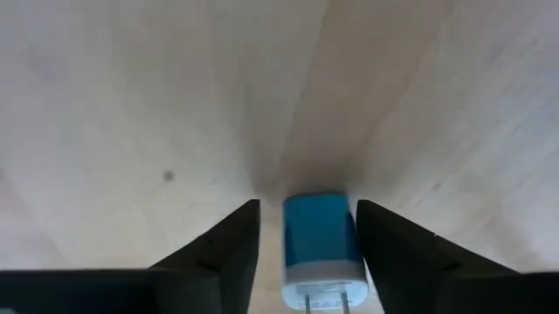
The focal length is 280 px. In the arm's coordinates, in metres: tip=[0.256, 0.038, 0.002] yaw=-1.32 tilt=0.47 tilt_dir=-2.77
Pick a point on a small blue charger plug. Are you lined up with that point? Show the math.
Small blue charger plug: at (319, 240)
Where the gripper would land: (307, 209)
Error right in the image ≈ 0.001 m
Error up in the image ≈ 0.008 m (measured parallel to the ground, though from here the point appears below the landing spot)
Image right, in the arm's axes = (cos(yaw), sin(yaw)) = (cos(-1.32), sin(-1.32)) = (0.248, -0.969)
Image up, in the arm's axes = (-sin(yaw), cos(yaw)) = (0.969, 0.248)
Move = error right * image right + error up * image up = 0.001 * (0.248, -0.969) + 0.008 * (0.969, 0.248) = (0.008, 0.001) m
New position = tip + move = (0.256, 0.038) + (0.008, 0.001) = (0.264, 0.039) m
Distance to move = sqrt(0.008^2 + 0.001^2) = 0.008 m
Lined up (within 0.02 m)? 0.008 < 0.02, so yes
